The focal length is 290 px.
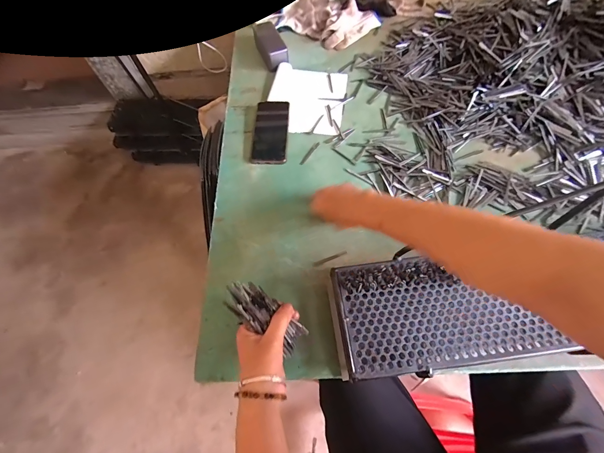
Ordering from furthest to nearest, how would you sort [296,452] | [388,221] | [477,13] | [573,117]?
[296,452] → [477,13] → [573,117] → [388,221]

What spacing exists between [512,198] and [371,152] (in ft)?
0.886

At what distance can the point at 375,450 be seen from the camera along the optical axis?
428 mm

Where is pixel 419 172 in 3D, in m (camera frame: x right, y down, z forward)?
(0.227, -0.104, 0.558)

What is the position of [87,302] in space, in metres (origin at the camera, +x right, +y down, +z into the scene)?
(-0.834, 0.295, 1.116)

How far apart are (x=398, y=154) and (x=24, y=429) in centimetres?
137.1

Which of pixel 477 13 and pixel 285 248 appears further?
pixel 477 13

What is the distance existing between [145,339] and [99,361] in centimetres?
14.3

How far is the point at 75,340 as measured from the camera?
1.031 metres

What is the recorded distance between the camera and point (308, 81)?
69.7 centimetres

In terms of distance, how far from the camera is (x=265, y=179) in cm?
57.3

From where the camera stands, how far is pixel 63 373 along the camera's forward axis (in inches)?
39.62

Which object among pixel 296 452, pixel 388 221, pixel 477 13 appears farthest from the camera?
pixel 296 452

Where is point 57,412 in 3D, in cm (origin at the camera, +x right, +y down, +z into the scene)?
(-82.5, 62.6, 96.8)

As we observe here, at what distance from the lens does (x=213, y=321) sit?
1.480 ft

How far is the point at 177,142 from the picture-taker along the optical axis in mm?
1330

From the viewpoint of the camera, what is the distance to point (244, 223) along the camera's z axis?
52.9 centimetres

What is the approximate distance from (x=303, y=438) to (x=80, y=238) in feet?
3.965

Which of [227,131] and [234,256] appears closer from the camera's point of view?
[234,256]

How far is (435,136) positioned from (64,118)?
1.986 m

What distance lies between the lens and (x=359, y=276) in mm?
404

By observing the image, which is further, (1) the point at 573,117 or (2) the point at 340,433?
(1) the point at 573,117

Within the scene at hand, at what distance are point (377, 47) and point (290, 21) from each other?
25.0 cm
